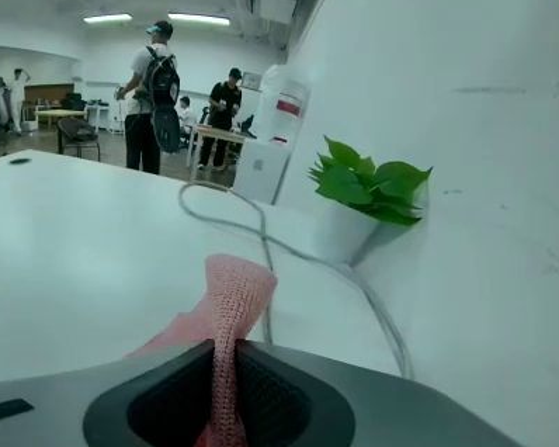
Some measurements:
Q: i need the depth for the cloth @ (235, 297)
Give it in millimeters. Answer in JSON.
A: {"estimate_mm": 109}
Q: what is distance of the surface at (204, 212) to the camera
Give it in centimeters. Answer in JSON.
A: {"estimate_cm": 36.3}
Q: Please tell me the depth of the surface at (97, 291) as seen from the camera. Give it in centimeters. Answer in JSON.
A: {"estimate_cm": 14.8}
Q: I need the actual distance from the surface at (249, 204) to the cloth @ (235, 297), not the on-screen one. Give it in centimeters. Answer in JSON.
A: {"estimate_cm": 36.8}
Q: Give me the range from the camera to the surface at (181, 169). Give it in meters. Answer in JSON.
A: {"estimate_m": 2.937}
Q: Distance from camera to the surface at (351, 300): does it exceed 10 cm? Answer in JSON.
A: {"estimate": true}
